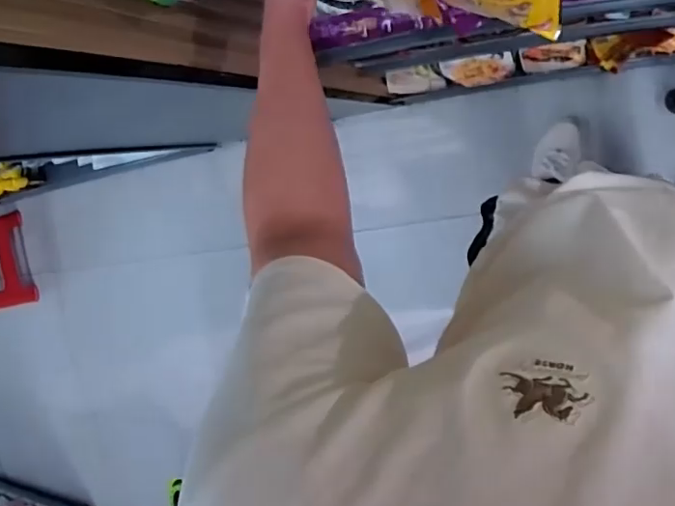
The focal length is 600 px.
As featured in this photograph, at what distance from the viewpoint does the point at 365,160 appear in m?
1.760

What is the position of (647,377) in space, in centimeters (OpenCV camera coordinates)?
(12.3, 5.5, 21.7)

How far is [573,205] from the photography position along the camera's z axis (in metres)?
0.404

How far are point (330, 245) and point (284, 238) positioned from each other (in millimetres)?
38

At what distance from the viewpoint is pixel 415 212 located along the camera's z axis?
172.5 centimetres

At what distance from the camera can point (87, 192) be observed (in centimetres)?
232.1

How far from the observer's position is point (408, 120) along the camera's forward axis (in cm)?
165.6

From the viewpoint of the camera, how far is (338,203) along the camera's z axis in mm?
496

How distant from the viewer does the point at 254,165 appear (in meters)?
0.502

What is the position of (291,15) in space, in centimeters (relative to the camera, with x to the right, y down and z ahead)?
(-5.7, -22.3, 54.9)

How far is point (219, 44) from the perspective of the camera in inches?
30.86

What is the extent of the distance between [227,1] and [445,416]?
69.4 centimetres

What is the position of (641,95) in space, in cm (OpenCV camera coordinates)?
(81.6, -43.3, 142.4)

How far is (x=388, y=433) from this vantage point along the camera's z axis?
0.718 ft
